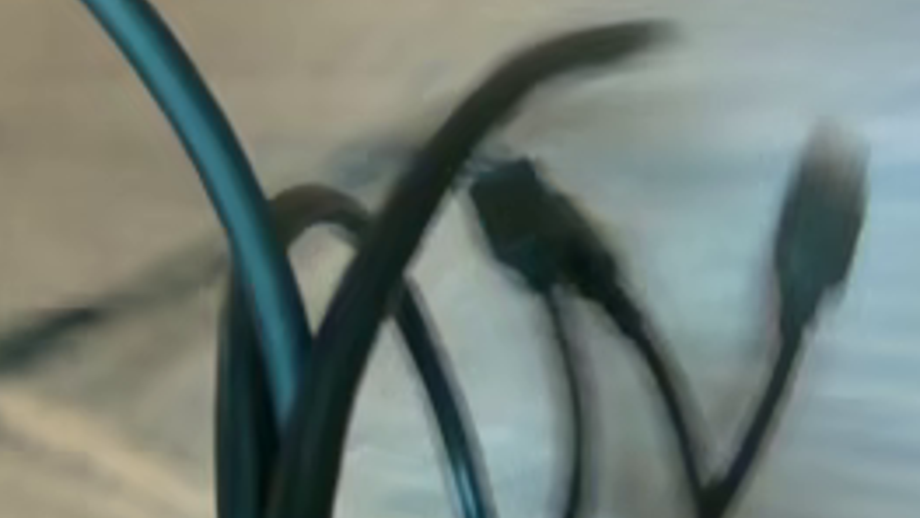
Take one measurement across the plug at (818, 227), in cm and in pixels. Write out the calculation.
True span ≈ 4.2 cm
Edges: (789, 334), (843, 138)
Span in the image = √((843 - 789)² + (334 - 138)²) = 203 px
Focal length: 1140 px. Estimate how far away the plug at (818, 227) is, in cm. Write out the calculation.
Distance from the camera = focal length · true span / span in the image = 1140 · 4.2 / 203 = 23.6 cm
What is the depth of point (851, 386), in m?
0.226
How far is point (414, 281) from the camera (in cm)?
26.1
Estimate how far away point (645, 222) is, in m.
0.244
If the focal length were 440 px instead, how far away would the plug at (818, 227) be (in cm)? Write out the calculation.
Distance from the camera = focal length · true span / span in the image = 440 · 4.2 / 203 = 9.1 cm
